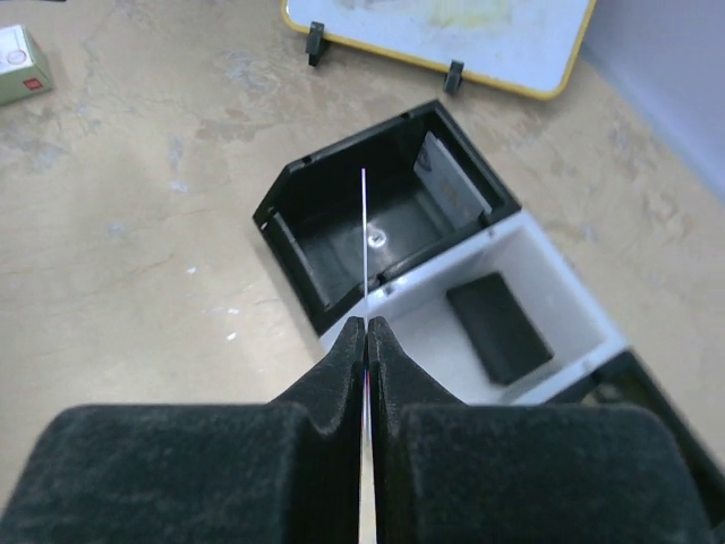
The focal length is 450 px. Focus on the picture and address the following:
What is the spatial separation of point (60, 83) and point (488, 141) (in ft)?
1.462

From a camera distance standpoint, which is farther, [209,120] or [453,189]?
[209,120]

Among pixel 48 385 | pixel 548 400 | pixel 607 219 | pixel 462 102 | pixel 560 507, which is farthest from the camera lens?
pixel 462 102

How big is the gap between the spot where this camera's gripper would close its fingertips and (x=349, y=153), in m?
0.238

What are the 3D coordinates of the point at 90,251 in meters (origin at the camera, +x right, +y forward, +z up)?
(-0.250, 0.393, 0.024)

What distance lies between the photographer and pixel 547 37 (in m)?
0.431

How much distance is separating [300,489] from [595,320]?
0.314m

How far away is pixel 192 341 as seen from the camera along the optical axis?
0.369 meters

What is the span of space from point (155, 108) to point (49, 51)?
5.62 inches

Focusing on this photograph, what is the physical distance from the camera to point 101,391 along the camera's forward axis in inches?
13.90

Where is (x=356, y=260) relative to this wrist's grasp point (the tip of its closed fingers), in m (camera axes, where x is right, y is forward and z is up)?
(-0.011, 0.249, 0.032)

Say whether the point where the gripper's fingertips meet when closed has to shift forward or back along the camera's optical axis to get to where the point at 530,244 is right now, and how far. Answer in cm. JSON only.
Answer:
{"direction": "forward", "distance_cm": 18.1}

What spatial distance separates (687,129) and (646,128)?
1.62 inches

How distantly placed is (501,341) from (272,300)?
0.642ft

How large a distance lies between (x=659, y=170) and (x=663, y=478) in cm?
51.4

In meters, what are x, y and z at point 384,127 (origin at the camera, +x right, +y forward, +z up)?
(0.012, 0.358, 0.121)

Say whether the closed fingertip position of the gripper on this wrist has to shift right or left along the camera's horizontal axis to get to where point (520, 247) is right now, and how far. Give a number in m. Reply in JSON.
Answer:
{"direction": "right", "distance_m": 0.118}

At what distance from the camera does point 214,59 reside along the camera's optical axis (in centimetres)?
47.3

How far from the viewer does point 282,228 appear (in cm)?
35.9

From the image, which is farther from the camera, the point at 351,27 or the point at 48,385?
the point at 351,27

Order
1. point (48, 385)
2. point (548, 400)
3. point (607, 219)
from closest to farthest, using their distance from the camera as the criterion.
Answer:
point (548, 400) < point (48, 385) < point (607, 219)

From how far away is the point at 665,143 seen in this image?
0.459 meters

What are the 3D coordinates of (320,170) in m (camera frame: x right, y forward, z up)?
(-0.040, 0.355, 0.086)

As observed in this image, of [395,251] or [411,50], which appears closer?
[395,251]

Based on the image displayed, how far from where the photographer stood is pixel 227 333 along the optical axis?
14.68 inches

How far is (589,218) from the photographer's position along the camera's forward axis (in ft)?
1.395

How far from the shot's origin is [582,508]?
30mm
